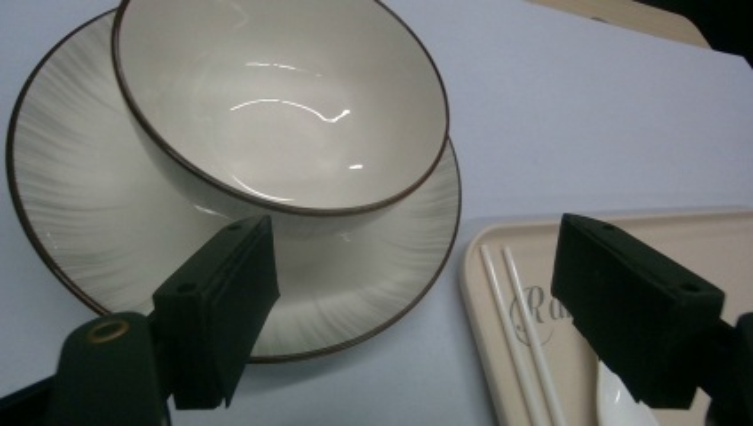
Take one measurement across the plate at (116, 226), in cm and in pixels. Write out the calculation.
True size ≈ 16.1 cm
Edge pixels: (12, 125), (425, 291)
Size in pixels = √((425 − 12)² + (291 − 125)²) = 445 px
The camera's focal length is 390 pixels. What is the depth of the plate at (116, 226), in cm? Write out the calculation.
Depth = focal length × true size ÷ size in pixels = 390 × 16.1 ÷ 445 = 14.1 cm
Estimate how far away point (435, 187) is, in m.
0.200
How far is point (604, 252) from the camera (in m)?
0.081
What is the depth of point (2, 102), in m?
0.164
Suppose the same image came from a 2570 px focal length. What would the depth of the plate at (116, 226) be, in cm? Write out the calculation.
Depth = focal length × true size ÷ size in pixels = 2570 × 16.1 ÷ 445 = 93.0 cm
